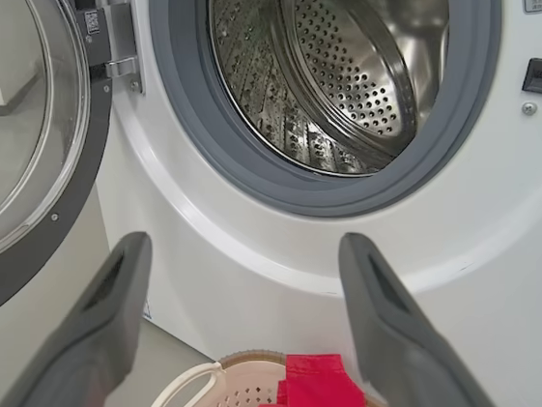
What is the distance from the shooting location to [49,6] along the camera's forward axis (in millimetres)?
448

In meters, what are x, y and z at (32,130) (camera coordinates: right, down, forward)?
(-0.250, -0.076, 0.472)

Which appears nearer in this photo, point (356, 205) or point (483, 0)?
point (483, 0)

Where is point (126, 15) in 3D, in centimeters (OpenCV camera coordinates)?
(-16.2, -20.7, 51.1)

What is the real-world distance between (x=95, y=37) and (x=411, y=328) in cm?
50.8

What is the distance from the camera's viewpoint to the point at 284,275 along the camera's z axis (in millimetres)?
527

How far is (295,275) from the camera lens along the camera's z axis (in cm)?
52.1

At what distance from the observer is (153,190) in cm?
59.1

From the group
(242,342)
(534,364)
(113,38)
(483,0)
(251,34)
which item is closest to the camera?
(483,0)

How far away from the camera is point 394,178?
417 millimetres

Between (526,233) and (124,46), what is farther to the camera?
(124,46)

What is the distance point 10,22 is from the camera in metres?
0.43

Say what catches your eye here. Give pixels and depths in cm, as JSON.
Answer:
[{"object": "door hinge", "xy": [118, 23], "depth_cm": 51.1}, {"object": "bare steel drum", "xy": [337, 16], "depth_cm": 77.4}]

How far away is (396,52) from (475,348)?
1.580 ft

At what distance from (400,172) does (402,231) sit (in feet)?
0.19

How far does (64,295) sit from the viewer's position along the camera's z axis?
0.82 meters

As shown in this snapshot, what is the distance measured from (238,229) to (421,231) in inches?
8.49

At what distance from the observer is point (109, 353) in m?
0.08
